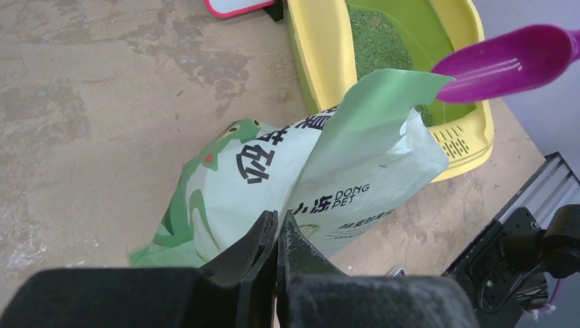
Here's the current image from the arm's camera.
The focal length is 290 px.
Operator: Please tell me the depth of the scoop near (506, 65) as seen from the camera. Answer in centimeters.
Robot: 28.5 cm
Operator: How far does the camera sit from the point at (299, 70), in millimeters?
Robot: 439 mm
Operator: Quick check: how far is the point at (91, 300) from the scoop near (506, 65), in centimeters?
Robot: 36.0 cm
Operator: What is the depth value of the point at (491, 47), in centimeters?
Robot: 28.7 cm
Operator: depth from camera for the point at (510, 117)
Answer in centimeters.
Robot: 62.6 cm
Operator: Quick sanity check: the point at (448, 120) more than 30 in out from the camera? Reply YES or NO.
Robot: NO
